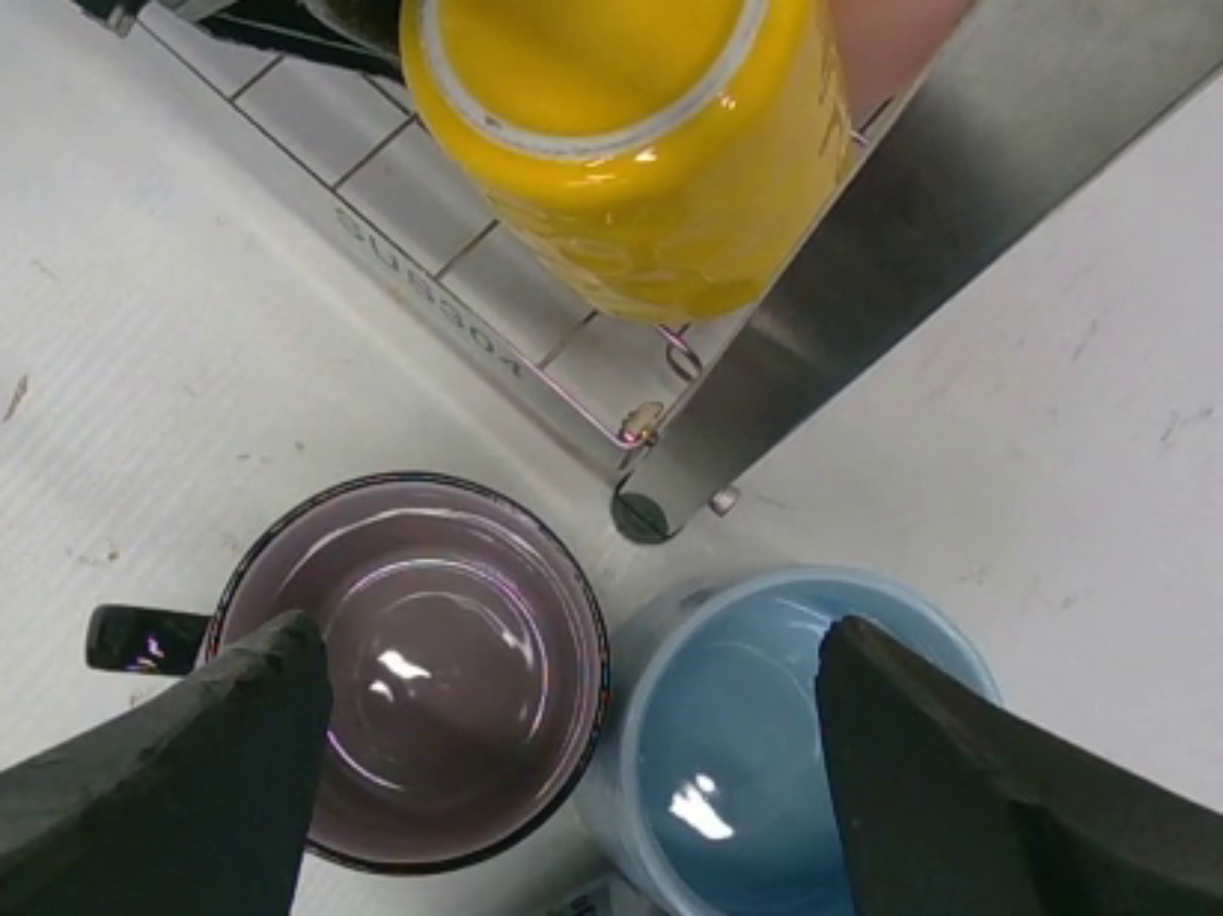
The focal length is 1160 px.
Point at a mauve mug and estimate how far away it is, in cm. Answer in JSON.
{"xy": [418, 676], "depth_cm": 32.9}
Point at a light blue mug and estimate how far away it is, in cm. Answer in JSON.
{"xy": [760, 777], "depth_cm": 28.7}
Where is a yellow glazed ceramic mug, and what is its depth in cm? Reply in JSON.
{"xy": [626, 49], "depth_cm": 22.1}
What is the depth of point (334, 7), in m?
0.209
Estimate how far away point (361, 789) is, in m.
0.320
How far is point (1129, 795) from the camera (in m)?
0.088
